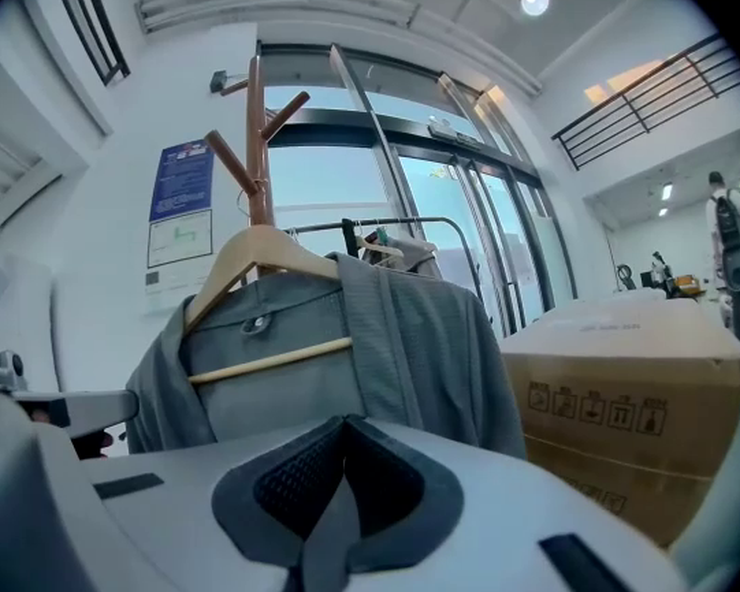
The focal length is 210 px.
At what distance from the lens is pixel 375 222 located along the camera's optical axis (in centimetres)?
86.4

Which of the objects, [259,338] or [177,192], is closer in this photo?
[259,338]

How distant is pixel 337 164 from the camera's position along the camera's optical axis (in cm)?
133.8

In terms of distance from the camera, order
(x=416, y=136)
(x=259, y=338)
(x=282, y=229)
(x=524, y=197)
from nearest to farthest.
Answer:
(x=259, y=338), (x=282, y=229), (x=416, y=136), (x=524, y=197)

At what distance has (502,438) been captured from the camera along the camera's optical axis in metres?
0.17

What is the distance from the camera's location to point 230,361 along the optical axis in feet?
0.57

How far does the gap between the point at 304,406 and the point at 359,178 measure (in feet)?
5.01

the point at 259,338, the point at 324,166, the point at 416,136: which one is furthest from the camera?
the point at 416,136

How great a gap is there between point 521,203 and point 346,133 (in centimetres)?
195.3

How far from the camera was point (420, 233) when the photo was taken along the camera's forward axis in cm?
135.1

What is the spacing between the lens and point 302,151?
127.1cm

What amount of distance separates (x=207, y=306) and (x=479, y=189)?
2.19 m

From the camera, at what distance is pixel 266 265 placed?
20.3 centimetres

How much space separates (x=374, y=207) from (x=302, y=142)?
713 millimetres

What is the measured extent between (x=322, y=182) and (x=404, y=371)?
1.41 m

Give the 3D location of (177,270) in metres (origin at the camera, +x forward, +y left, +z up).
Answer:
(0.591, 0.724, 0.113)

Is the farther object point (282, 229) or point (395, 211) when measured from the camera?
point (395, 211)

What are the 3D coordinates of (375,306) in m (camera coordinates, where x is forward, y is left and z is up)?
(0.191, -0.005, -0.010)

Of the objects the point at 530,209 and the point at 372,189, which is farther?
the point at 530,209

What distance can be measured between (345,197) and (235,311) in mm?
1297

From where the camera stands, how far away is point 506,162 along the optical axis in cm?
202.0

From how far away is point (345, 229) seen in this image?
824 mm

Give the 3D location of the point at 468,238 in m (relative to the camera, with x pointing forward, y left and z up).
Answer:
(1.586, -0.795, 0.466)
